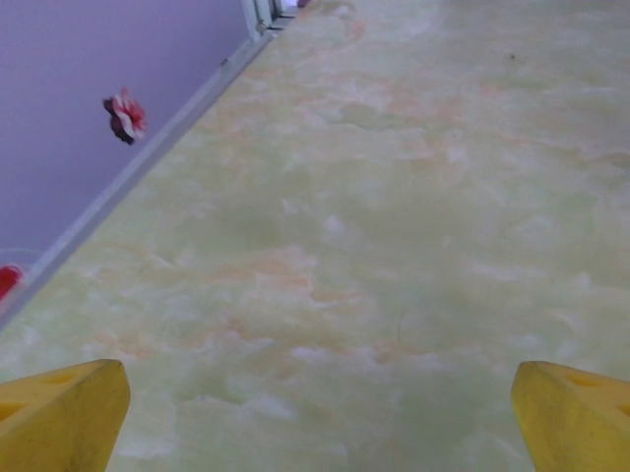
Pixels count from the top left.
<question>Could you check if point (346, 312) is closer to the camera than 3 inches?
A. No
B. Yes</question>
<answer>A.</answer>
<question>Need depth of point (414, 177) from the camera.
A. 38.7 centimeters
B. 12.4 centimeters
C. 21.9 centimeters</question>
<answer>C.</answer>
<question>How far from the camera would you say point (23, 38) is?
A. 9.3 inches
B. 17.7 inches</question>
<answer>A.</answer>
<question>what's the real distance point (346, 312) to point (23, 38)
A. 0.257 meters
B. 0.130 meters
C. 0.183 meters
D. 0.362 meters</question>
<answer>A.</answer>
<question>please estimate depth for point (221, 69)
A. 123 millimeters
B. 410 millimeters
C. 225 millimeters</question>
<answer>B.</answer>
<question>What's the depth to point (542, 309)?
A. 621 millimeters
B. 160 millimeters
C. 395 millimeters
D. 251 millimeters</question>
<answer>B.</answer>
